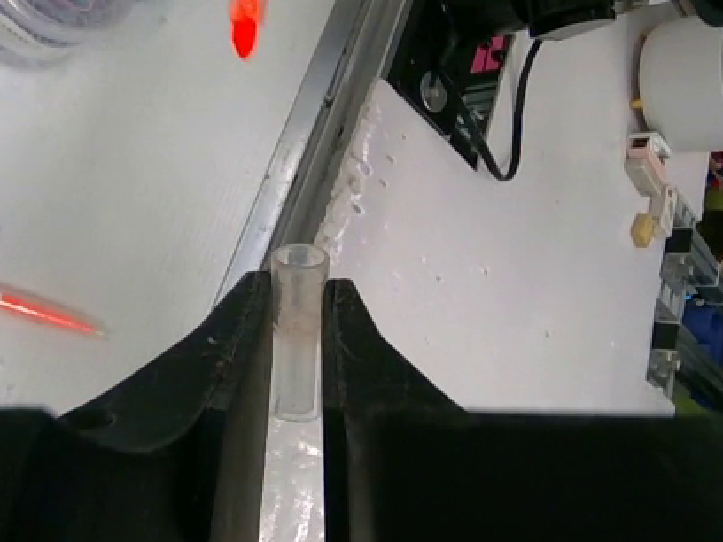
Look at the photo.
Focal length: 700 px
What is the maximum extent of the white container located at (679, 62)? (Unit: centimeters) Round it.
14

